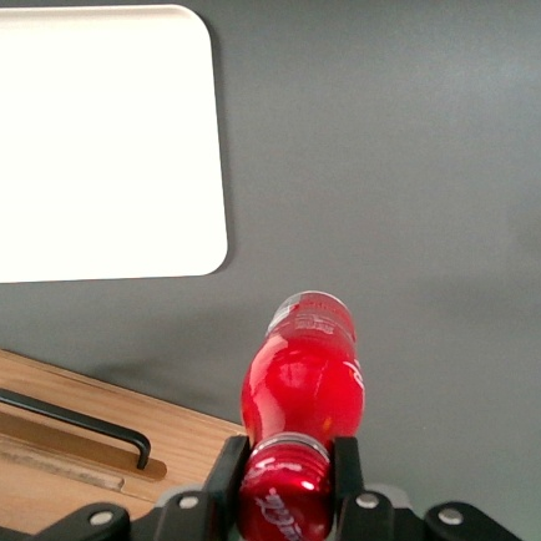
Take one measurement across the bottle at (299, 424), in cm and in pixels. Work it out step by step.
Actual span ≈ 4.3 cm
Opposite edges: (244, 423), (357, 426)
Span in the image = sqrt((357 - 244)^2 + (426 - 423)^2) = 113 px
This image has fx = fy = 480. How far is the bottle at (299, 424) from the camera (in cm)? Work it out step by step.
Depth = focal length * actual span / span in the image = 480 * 4.3 / 113 = 18.3 cm
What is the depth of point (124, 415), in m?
0.525
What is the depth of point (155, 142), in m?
0.495
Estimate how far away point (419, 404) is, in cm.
60.1
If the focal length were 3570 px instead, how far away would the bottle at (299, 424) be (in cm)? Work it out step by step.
Depth = focal length * actual span / span in the image = 3570 * 4.3 / 113 = 135.8 cm
